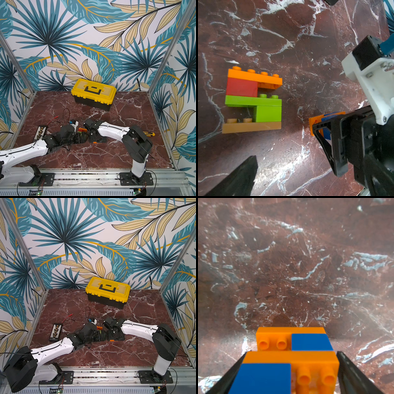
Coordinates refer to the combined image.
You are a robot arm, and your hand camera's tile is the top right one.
- Estimate how far from the lens point (300, 163) is.
[a] 109 mm [b] 342 mm [c] 193 mm
- c
- Point (259, 23) further away than the marble table at (306, 50)?
[a] Yes [b] No
- b
- How far from the camera would you say point (212, 174) is?
[a] 285 mm [b] 567 mm [c] 1129 mm [d] 143 mm
- d
- Which is farther out, point (361, 81) or point (350, 33)?
[a] point (350, 33) [b] point (361, 81)
- a
- Taking 100 mm as the threshold, is point (278, 114) beyond it from the camera?
[a] Yes [b] No
- a
- Along the viewing direction, how far away is point (265, 103)?
[a] 148 mm [b] 295 mm
- a
- What is the true 3D distance from point (350, 33) to the marble table at (306, 50)?
[a] 40 mm [b] 88 mm [c] 191 mm
- c
